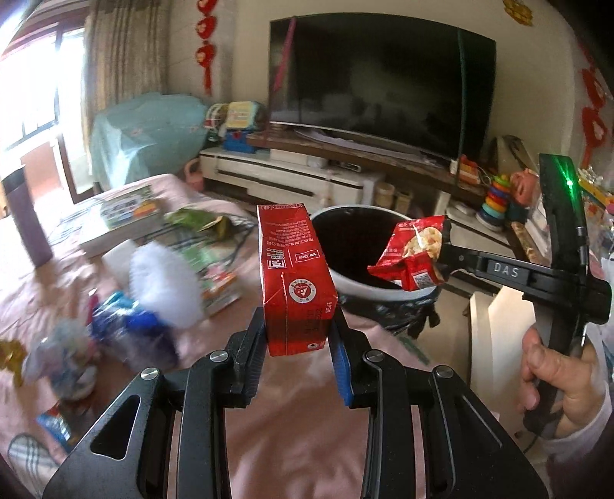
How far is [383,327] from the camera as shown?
0.783ft

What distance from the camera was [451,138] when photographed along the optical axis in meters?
0.85

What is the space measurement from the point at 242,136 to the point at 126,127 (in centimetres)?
90.9

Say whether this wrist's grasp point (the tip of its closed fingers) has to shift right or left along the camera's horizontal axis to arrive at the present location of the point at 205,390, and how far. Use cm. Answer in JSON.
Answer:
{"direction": "left", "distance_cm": 2.6}

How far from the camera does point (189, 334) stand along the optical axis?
209 mm

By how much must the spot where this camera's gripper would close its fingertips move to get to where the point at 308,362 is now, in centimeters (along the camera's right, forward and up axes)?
(1.2, 6.3, -6.2)

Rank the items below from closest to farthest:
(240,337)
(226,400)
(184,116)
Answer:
(226,400)
(240,337)
(184,116)

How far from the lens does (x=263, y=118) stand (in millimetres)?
1354

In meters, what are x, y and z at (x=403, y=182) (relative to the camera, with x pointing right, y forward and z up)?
(0.547, 1.074, 0.356)

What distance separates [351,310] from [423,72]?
1.16 meters

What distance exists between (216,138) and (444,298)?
1701mm

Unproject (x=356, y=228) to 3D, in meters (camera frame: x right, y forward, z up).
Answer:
(0.104, 0.392, 0.041)

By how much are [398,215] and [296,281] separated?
324 mm

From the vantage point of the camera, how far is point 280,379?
0.592ft

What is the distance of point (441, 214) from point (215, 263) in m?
1.05

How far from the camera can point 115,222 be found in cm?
32.1

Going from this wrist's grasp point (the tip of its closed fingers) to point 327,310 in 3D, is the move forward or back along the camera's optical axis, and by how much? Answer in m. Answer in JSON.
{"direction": "back", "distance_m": 0.035}

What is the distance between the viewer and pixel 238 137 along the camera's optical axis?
135.7 centimetres

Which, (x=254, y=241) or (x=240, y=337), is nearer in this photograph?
(x=240, y=337)

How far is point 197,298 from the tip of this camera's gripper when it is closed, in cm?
11.1

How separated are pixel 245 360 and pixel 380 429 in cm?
5.0

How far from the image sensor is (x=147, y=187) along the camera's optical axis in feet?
1.42

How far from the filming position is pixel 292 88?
114.4cm

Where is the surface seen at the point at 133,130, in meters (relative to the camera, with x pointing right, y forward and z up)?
(-1.142, 1.218, 0.863)

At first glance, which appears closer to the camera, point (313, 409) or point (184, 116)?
point (313, 409)

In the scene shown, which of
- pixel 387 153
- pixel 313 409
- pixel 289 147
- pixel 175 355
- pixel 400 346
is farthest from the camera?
pixel 289 147

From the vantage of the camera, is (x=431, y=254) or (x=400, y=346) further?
(x=400, y=346)
